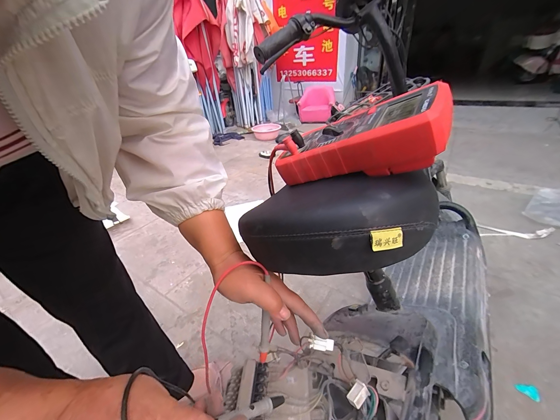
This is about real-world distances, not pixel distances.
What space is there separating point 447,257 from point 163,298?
1.074 metres

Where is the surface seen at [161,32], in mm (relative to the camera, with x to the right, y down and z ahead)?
(-111, -166, 230)

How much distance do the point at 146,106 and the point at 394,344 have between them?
435mm

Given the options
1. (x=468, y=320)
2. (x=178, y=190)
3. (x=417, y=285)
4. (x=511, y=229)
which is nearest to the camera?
(x=178, y=190)

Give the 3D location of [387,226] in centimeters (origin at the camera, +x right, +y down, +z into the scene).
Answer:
(8.7, 1.4, 20.0)

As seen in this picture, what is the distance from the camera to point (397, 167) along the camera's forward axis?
231 millimetres

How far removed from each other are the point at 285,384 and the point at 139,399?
0.188 meters

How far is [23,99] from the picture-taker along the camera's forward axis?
0.157 meters

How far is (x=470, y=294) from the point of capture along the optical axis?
58.8 cm

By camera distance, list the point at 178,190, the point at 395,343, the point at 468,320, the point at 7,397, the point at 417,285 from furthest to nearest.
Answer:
1. the point at 417,285
2. the point at 468,320
3. the point at 395,343
4. the point at 178,190
5. the point at 7,397

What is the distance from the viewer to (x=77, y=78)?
0.179m

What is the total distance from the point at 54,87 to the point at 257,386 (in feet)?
1.170

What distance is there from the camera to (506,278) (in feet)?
3.487

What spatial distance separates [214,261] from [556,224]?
6.720 ft

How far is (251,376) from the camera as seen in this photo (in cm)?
31.6

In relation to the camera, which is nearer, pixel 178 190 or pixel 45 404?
pixel 45 404

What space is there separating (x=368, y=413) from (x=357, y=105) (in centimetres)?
89.8

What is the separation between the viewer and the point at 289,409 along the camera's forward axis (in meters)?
0.286

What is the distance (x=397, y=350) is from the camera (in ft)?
1.091

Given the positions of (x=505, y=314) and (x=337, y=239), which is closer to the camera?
(x=337, y=239)

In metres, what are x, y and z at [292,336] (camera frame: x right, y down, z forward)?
(0.017, 0.170, 0.332)

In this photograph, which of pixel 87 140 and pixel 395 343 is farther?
pixel 395 343

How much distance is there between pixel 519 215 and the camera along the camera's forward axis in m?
1.443
